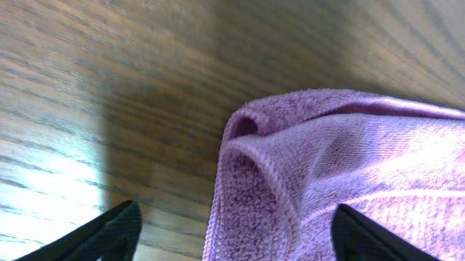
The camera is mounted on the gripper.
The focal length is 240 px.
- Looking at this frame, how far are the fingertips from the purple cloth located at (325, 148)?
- Roughly 52 millimetres.
